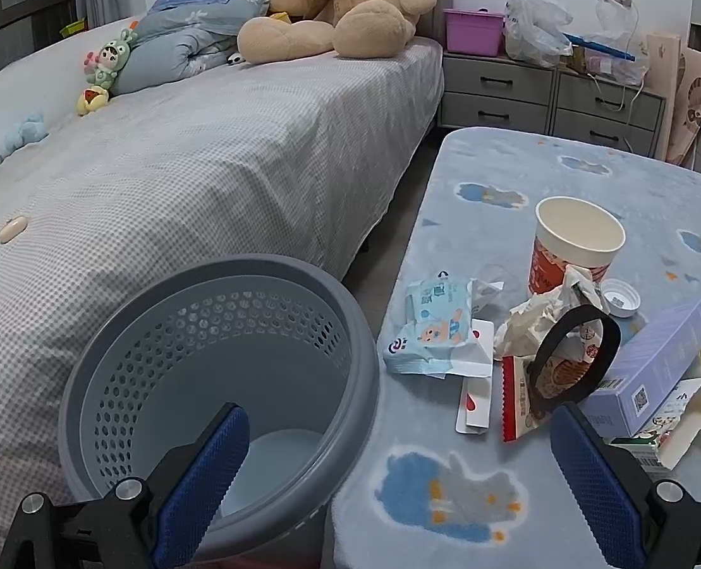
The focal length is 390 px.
Input: Need depth of pixel (638, 119) from the camera.
A. 1.14 metres
B. 2.19 metres
Output: A. 1.14 metres
Input: What's the camera's distance to pixel (598, 355)?
A. 0.27 metres
B. 0.19 metres
Output: B. 0.19 metres
Input: Give me the range from the camera to pixel (136, 453).
A. 0.31 metres
B. 0.15 metres
C. 0.61 metres
D. 1.22 metres
Output: A. 0.31 metres
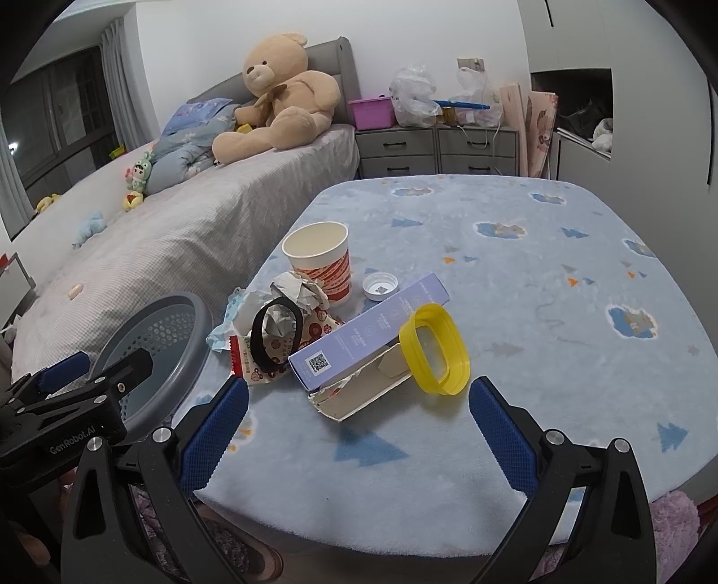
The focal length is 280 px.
Input: Need depth of pixel (199, 174) from the camera.
A. 1.17 metres
B. 2.96 metres
C. 0.73 metres
D. 1.86 metres
Output: A. 1.17 metres
Input: What's the camera's distance to pixel (196, 268)?
A. 0.53 metres
B. 0.91 metres
C. 1.56 metres
Output: A. 0.53 metres
Input: Give me the range from the camera to pixel (299, 354).
A. 0.11 metres
B. 0.20 metres
Output: B. 0.20 metres
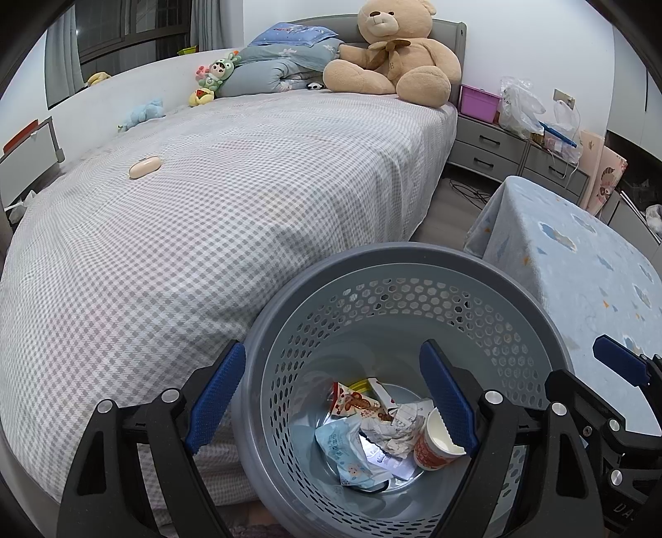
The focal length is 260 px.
Input: Need depth of pixel (289, 325) from the camera.
A. 0.20 metres
B. 0.09 metres
C. 0.02 metres
D. 0.04 metres
Output: A. 0.20 metres
Input: What's the camera's distance to pixel (395, 282)?
A. 0.25 metres
B. 0.50 metres
Output: A. 0.25 metres
Input: Give me the range from the camera to pixel (495, 232).
A. 0.21 metres
B. 0.45 metres
C. 0.10 metres
Output: B. 0.45 metres
